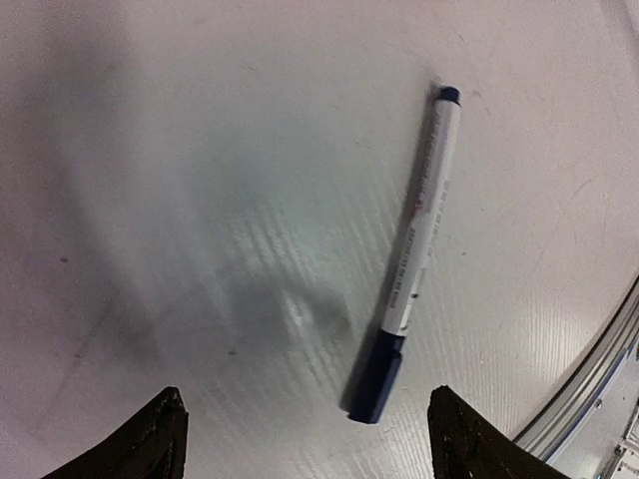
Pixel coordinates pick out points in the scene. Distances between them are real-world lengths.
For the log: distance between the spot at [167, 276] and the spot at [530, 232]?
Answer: 17.7 cm
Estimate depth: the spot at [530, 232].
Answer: 16.0 cm
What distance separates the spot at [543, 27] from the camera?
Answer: 15.3 cm
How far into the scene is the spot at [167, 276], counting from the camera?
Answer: 9.9 cm
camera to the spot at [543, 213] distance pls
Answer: 16.4 cm
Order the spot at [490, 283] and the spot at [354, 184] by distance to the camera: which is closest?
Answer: the spot at [354, 184]
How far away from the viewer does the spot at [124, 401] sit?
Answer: 9.7 cm
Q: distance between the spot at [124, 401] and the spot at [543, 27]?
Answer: 29.2 cm
